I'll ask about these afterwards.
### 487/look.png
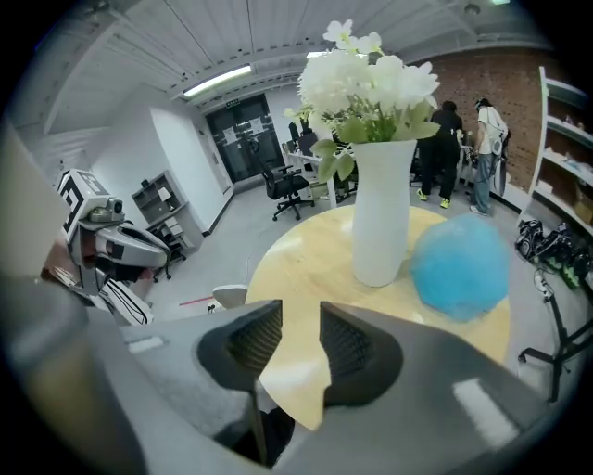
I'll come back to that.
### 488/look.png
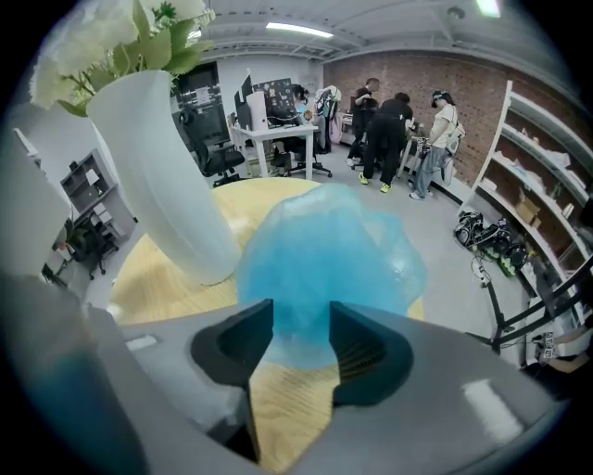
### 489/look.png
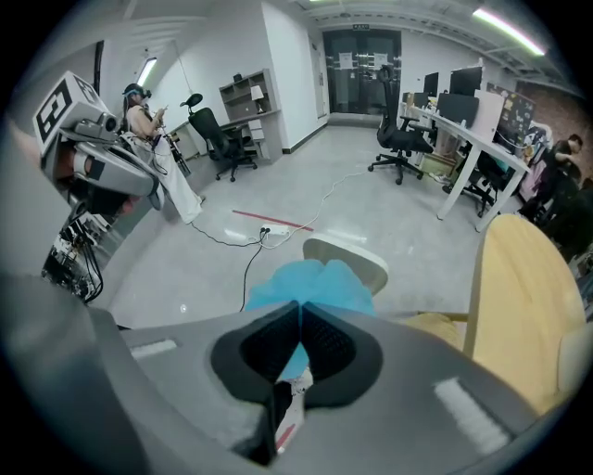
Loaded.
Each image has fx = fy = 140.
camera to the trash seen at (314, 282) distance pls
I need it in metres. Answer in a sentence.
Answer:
The depth is 0.12m.
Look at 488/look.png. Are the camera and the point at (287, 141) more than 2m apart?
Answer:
Nope.
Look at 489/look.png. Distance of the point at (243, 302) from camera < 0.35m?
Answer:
Nope.
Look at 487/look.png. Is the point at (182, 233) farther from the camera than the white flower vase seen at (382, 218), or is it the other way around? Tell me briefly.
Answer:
The point at (182, 233), by depth.
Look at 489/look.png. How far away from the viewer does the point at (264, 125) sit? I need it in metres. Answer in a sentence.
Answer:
That's 1.48m.
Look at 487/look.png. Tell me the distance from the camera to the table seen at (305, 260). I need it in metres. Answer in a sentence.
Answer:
I'd say 0.34m.
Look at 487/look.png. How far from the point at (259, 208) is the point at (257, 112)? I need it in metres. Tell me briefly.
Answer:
roughly 2.88m
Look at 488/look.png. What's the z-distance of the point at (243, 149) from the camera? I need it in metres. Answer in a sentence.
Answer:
It's roughly 1.82m from the lens.
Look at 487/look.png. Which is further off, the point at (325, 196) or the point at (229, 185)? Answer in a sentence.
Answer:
That would be the point at (229, 185).
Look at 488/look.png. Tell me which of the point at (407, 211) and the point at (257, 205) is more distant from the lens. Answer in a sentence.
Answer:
The point at (407, 211) sits farther back.
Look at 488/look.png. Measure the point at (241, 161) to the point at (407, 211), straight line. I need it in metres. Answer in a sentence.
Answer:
They're about 2.07m apart.
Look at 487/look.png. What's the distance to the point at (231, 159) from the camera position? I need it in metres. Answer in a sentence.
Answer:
It's about 3.53m away.
